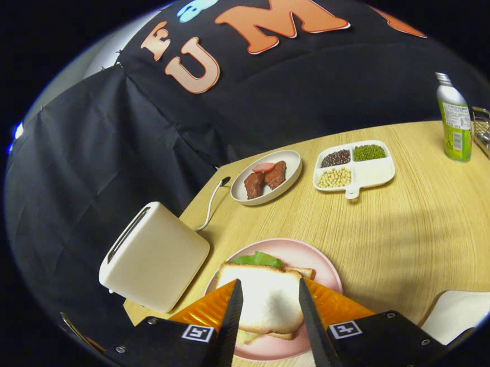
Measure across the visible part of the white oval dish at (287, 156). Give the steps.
Real size ≈ 20.9 cm
Edges: (232, 197), (301, 159)
Apparent size = √((301 - 232)² + (197 - 159)²) = 79 px
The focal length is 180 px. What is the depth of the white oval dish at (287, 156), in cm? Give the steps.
Depth = focal length × real size / apparent size = 180 × 20.9 / 79 = 47.6 cm
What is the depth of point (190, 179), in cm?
104.6
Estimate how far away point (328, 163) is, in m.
0.367
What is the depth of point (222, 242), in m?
0.381
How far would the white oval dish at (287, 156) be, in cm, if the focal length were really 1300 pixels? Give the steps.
Depth = focal length × real size / apparent size = 1300 × 20.9 / 79 = 343.9 cm
